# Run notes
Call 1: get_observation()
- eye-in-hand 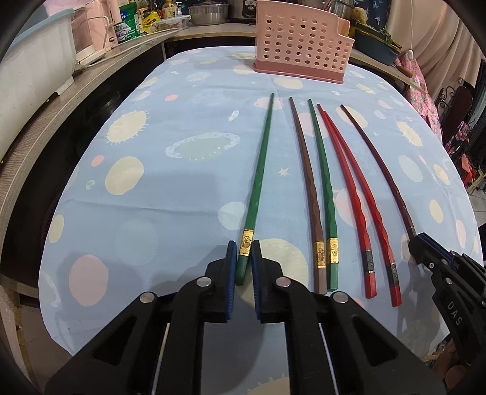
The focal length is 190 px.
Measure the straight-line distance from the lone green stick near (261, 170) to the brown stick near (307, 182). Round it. 4 cm
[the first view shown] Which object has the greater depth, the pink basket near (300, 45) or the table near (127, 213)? the pink basket
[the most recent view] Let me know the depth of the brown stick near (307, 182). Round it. 16 cm
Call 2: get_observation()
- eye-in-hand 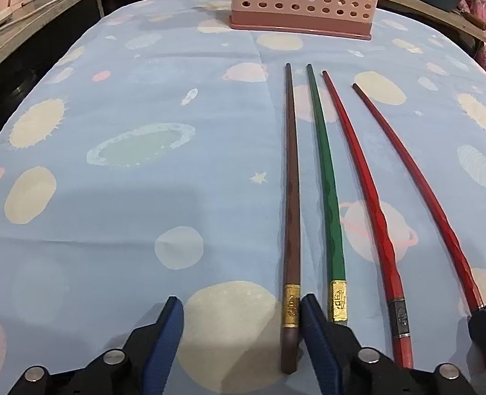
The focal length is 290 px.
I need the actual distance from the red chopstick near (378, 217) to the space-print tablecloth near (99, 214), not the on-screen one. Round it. 16 cm
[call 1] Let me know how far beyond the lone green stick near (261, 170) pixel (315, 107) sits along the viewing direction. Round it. 6 cm
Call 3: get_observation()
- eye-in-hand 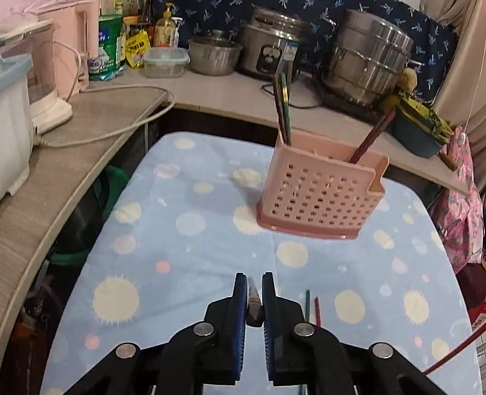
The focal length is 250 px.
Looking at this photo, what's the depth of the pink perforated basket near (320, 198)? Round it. 35 cm
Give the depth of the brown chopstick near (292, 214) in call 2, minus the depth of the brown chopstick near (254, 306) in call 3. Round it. 4 cm
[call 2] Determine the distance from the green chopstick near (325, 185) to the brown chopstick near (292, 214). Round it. 3 cm
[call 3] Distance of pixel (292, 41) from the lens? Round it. 74 cm
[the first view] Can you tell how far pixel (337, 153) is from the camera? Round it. 18 cm
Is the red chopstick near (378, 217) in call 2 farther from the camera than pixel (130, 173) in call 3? no
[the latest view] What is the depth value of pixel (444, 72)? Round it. 80 cm
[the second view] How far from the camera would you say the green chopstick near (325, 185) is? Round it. 16 cm
